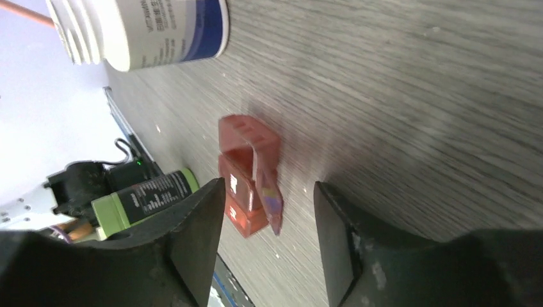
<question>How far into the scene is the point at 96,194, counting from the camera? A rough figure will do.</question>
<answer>45 cm</answer>
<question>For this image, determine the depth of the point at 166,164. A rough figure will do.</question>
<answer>43 cm</answer>
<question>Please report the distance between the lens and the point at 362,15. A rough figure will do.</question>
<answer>10 cm</answer>
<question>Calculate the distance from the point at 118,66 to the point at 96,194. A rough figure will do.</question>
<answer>38 cm</answer>
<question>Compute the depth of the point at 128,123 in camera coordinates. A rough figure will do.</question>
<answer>59 cm</answer>
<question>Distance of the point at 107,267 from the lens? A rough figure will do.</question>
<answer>5 cm</answer>
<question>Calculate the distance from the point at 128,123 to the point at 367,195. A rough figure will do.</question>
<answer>59 cm</answer>
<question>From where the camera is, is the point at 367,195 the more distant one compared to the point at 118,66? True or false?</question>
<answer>false</answer>
